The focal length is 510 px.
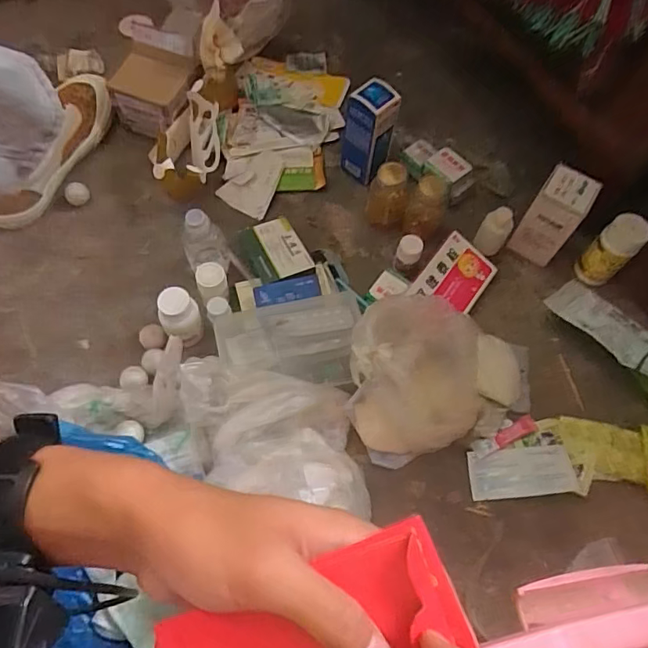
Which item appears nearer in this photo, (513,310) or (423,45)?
(513,310)

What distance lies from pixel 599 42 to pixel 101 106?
0.662m

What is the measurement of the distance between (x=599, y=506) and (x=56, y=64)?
0.994 m

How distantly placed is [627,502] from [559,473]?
0.092 m

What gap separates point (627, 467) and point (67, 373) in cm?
66.2

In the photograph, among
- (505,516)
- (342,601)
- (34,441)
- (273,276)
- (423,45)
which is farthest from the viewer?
(423,45)

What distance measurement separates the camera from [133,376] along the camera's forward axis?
0.584m

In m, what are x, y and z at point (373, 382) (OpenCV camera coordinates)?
(0.050, 0.059, 0.509)

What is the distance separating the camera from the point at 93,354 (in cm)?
62.5

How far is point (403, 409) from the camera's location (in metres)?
0.544

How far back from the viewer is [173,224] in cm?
70.8

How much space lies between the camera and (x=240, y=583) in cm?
19.2

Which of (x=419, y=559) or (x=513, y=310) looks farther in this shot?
(x=513, y=310)

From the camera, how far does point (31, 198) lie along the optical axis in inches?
26.57

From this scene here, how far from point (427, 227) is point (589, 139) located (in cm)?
22.0

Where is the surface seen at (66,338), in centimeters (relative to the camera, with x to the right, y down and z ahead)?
(-31.8, 1.8, 62.7)

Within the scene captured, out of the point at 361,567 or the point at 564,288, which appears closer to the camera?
the point at 361,567

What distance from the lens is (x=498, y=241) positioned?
2.263 feet

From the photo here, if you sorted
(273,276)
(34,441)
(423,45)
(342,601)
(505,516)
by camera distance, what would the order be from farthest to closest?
(423,45) → (273,276) → (505,516) → (34,441) → (342,601)

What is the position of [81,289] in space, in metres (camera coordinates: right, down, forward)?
(-0.315, -0.044, 0.656)

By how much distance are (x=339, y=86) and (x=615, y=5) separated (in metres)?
0.422

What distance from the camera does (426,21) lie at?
80.8cm

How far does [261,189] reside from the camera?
2.381ft
